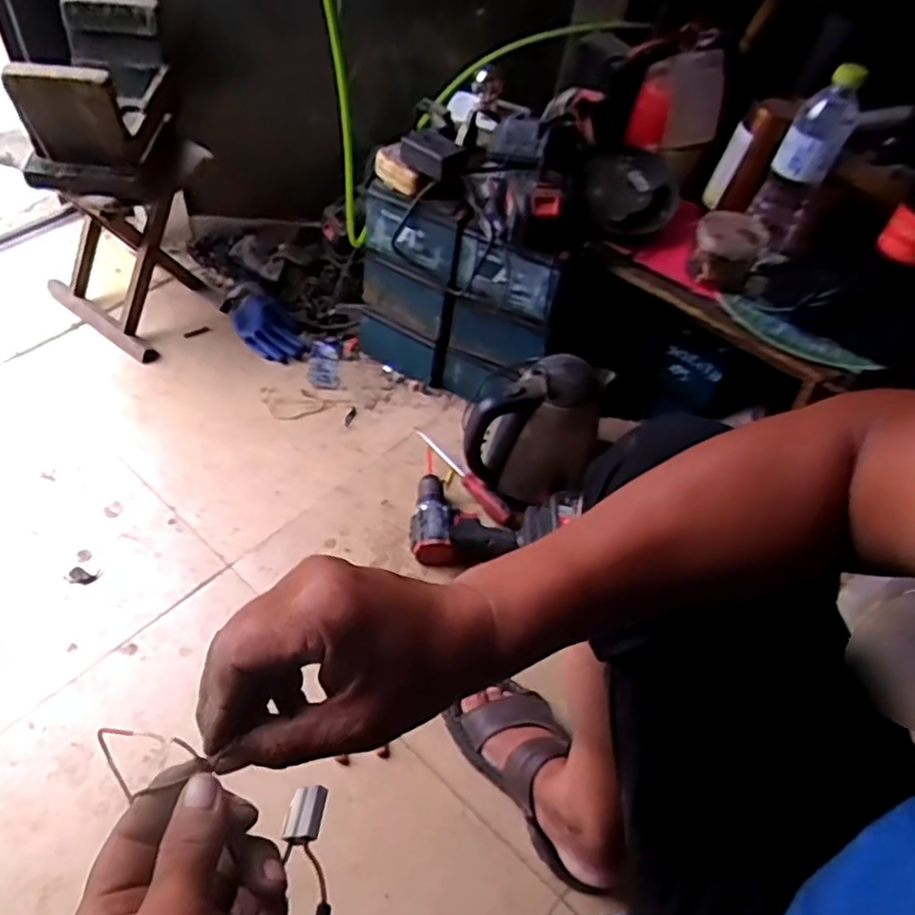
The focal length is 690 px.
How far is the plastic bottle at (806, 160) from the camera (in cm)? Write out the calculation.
Edge pixels: (861, 65), (767, 255)
Real size: about 27.2 cm
Size in the image = sqrt((861 - 767)^2 + (255 - 65)^2) = 212 px
Depth = focal length * real size / size in the image = 690 * 27.2 / 212 = 88.5 cm
